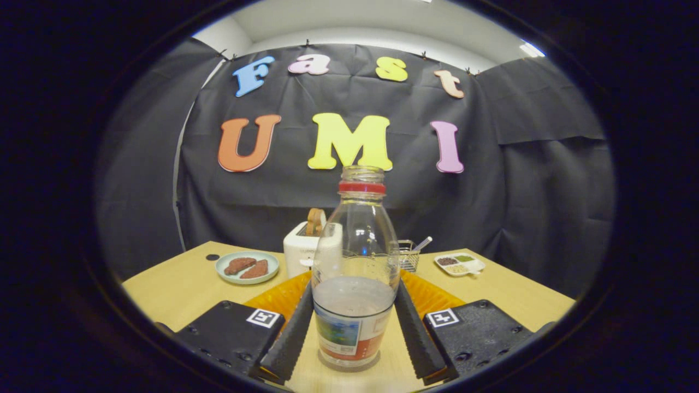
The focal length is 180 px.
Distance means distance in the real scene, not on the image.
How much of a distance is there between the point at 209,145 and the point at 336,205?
73.5 centimetres

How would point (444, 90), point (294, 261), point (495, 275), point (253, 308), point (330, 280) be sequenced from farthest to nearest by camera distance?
point (444, 90)
point (495, 275)
point (294, 261)
point (330, 280)
point (253, 308)

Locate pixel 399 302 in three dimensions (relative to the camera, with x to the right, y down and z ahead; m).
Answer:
(0.030, 0.077, 0.101)

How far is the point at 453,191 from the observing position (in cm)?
73.0

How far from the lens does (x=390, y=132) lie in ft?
2.311

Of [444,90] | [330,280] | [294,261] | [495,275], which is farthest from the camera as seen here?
[444,90]

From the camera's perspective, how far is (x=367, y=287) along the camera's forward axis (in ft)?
0.306

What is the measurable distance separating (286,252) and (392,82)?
38.38 inches

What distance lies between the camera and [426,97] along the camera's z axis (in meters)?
0.722

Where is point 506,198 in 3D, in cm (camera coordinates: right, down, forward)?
(88.0, -3.3, 75.9)

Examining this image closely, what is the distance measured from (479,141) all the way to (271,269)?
3.714 feet

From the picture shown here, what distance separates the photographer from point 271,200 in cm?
65.8

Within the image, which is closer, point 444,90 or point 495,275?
point 495,275

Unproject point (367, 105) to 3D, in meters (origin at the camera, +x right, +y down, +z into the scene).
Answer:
(0.060, -0.514, 0.701)

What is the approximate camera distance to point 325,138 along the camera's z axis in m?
0.679

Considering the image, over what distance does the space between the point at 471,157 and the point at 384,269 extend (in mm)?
915

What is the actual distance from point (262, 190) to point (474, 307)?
74.6 cm

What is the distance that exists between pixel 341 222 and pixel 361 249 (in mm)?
22

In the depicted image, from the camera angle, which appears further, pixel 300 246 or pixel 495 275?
pixel 495 275

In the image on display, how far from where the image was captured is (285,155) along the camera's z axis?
0.664m

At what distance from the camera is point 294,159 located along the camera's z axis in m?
0.666

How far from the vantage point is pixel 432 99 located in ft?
2.375

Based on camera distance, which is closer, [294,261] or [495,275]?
[294,261]
